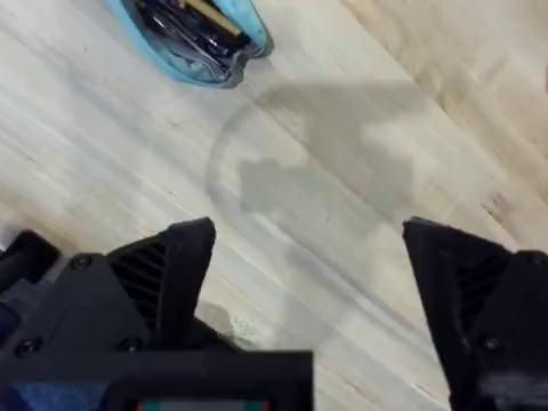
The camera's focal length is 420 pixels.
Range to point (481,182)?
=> 18.9 in.
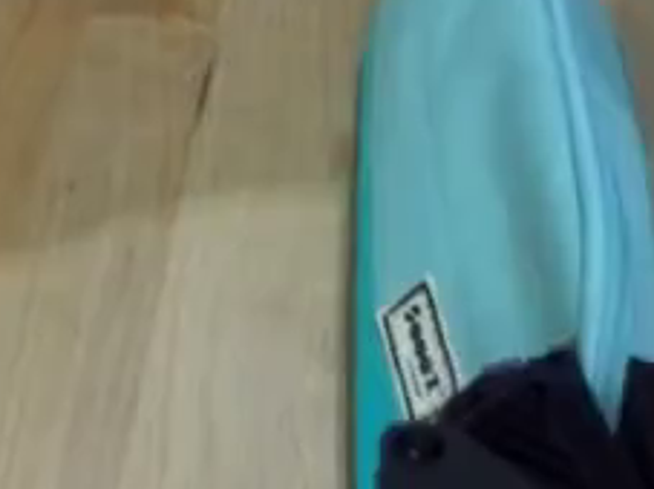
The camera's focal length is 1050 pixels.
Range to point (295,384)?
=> 11.4 in.
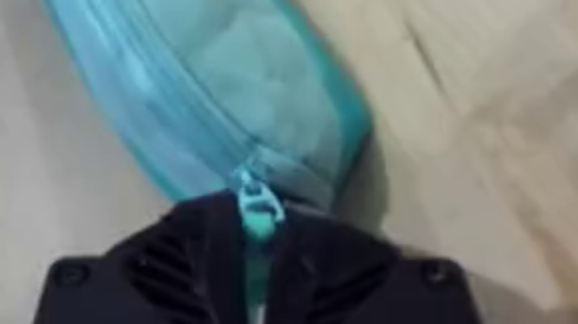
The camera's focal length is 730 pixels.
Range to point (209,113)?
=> 8.6 in.
